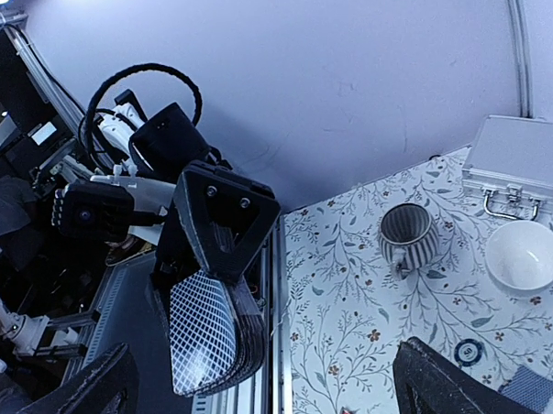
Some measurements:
If the gripper heads right from where it is now, is it moving away from the striped mug? (yes/no)
no

which way does the white bowl at (520, 247) need to move to get to the striped mug? left or right?
left

